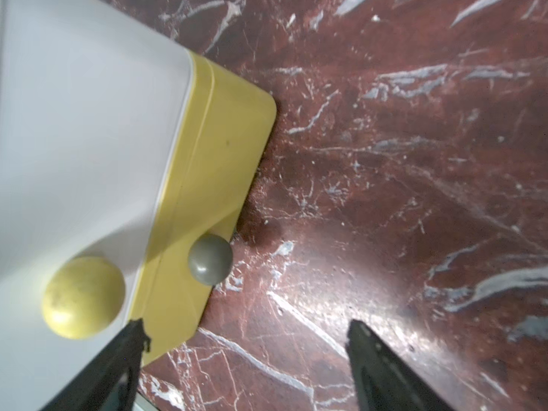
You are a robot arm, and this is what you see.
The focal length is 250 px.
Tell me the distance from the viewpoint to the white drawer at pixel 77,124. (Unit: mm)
84 millimetres
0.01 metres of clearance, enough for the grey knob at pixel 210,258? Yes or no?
no
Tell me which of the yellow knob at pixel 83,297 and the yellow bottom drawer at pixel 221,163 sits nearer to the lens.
the yellow knob
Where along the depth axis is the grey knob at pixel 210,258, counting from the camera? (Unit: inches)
5.8 inches
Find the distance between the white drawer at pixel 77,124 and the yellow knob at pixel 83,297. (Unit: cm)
5.7 centimetres
